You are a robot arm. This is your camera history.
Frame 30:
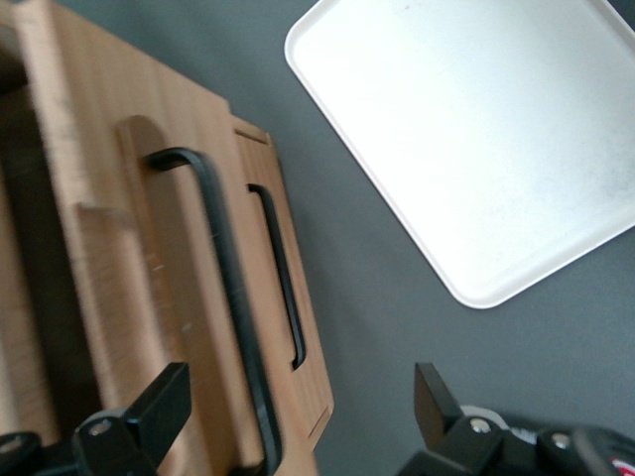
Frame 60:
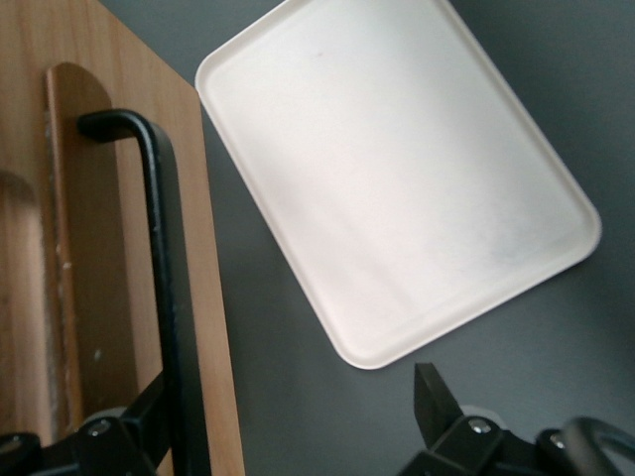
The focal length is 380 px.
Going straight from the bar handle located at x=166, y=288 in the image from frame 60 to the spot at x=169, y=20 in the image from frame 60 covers 17.3 inches.
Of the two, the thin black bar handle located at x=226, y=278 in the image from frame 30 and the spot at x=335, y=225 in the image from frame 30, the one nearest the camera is the thin black bar handle located at x=226, y=278 in the image from frame 30.
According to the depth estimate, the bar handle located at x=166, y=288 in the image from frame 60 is 5.0 inches from the camera.
